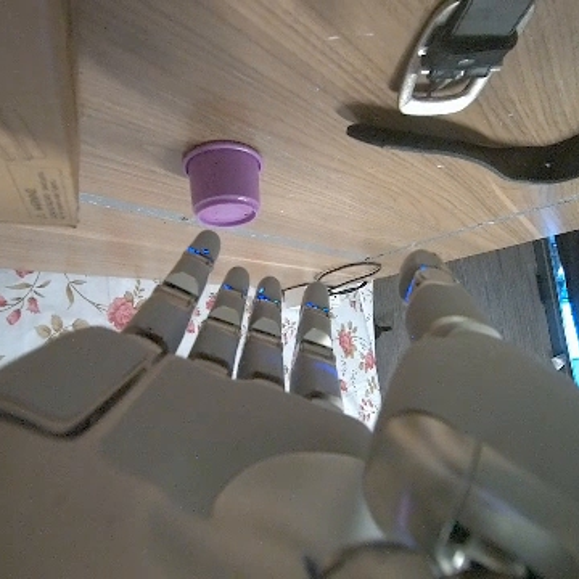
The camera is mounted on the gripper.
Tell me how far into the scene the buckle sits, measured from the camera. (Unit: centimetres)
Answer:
19.2
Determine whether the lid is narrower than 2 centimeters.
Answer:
no
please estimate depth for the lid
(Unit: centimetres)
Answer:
26.1
